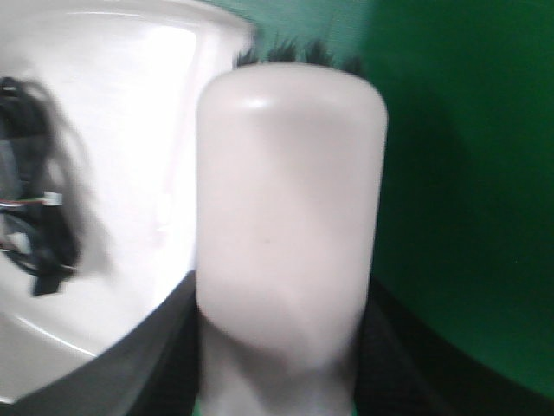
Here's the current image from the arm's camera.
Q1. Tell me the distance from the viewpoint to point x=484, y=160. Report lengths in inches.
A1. Estimated at 8.1 in.

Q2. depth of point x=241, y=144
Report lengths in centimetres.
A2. It's roughly 9.1 cm from the lens.

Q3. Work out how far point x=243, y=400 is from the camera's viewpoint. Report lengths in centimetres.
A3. I'd estimate 10.0 cm.

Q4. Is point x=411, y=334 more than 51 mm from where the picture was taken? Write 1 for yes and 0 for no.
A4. 1

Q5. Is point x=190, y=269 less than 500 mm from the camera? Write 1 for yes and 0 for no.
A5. 1

